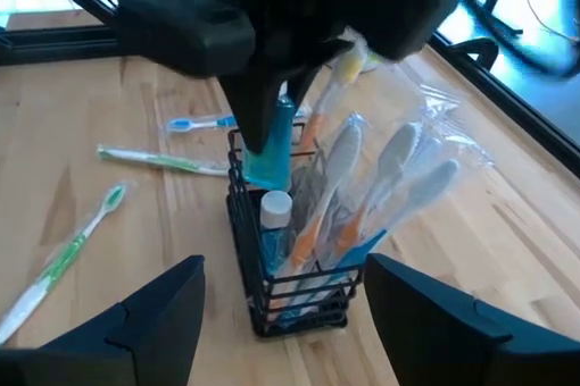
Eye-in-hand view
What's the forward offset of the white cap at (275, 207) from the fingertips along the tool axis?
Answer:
15 cm.
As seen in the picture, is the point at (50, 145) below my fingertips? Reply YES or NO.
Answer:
NO.
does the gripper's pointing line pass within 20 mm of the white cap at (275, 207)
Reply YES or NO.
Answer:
NO.
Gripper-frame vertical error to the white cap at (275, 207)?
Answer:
4 cm down.
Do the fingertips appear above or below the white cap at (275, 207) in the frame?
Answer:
Below.
